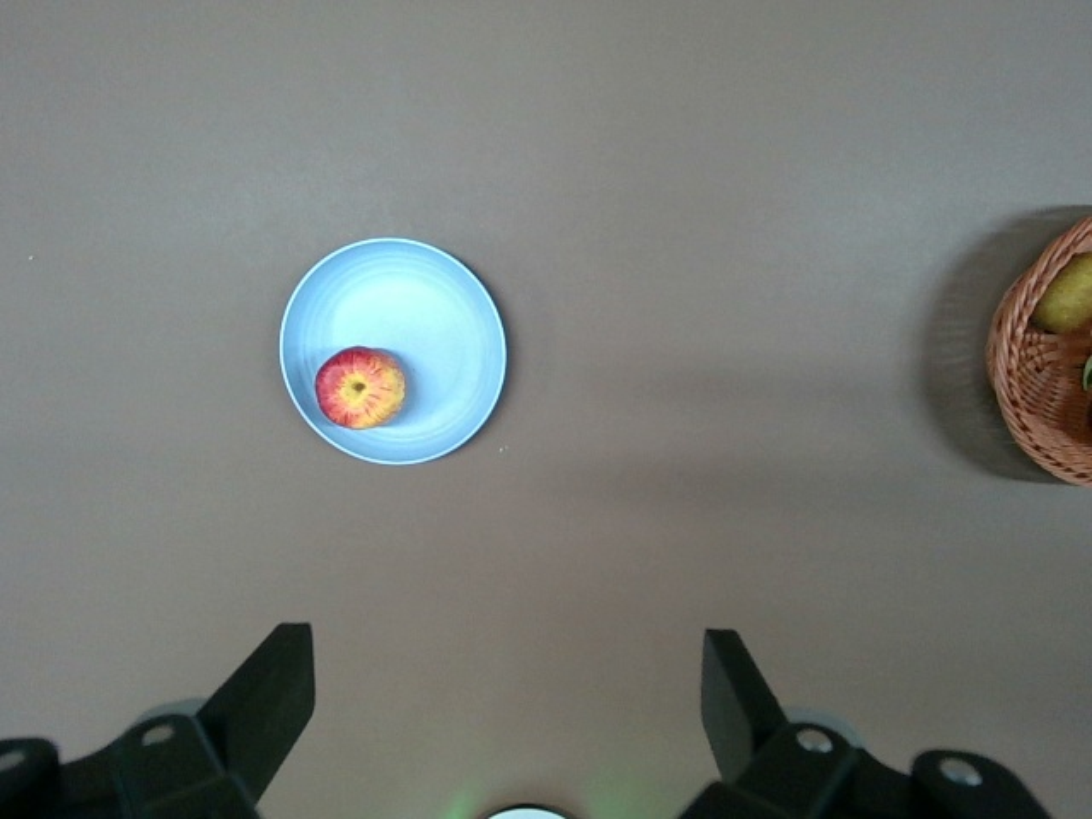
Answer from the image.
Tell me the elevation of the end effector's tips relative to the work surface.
45.4 cm.
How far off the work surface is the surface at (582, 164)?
0.0 cm.
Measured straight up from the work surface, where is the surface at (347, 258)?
1.9 cm.
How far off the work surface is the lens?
60.3 cm.
